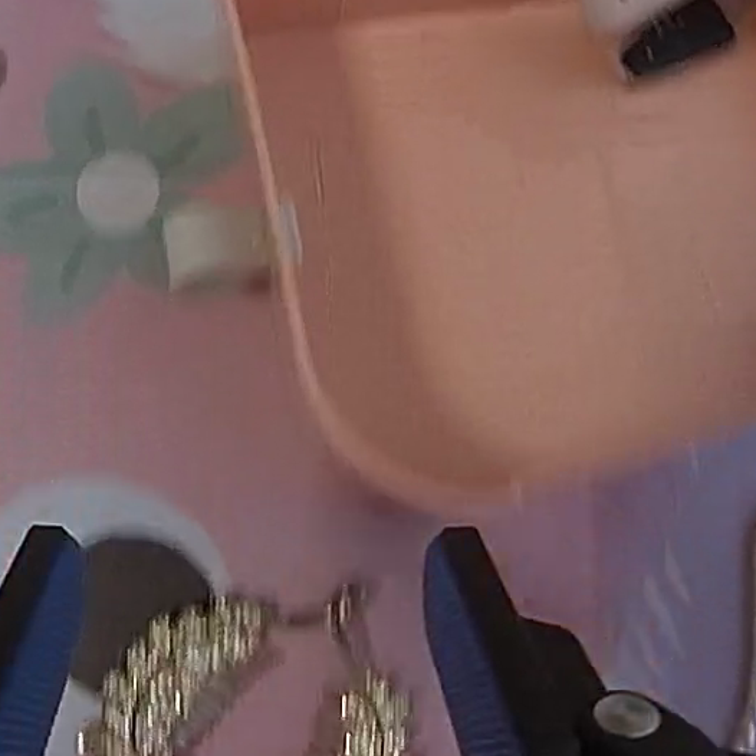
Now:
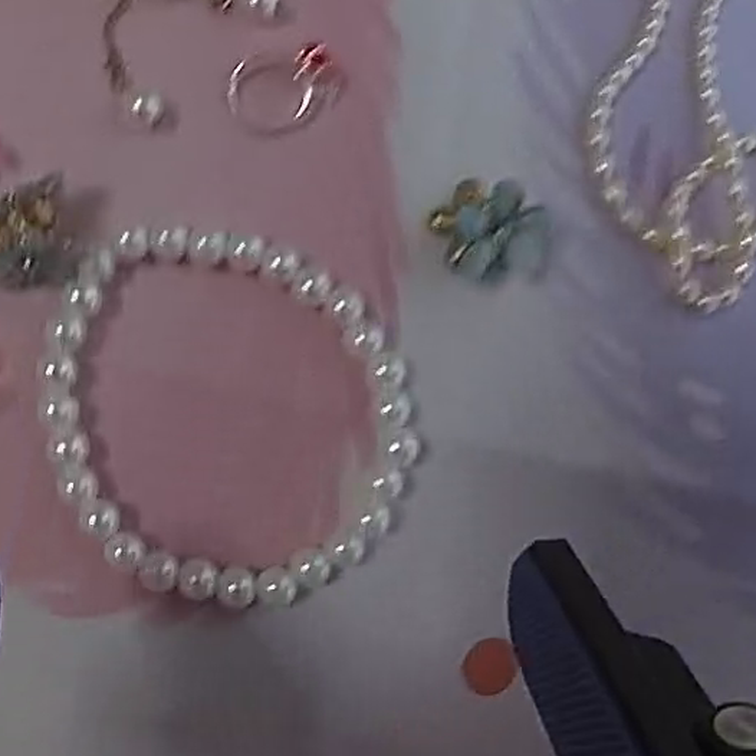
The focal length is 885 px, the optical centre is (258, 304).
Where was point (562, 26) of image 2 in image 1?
out of view
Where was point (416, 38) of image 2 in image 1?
out of view
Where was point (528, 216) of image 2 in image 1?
out of view
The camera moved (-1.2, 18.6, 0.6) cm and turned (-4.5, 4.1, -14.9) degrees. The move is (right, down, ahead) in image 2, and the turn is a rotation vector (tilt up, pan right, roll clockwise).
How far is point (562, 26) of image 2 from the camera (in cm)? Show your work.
Same point in image 1: out of view, so can't triangulate
Depth by eye ≈ 19.2 cm
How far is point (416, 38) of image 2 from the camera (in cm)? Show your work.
Same point in image 1: out of view, so can't triangulate
Depth by eye ≈ 18.7 cm
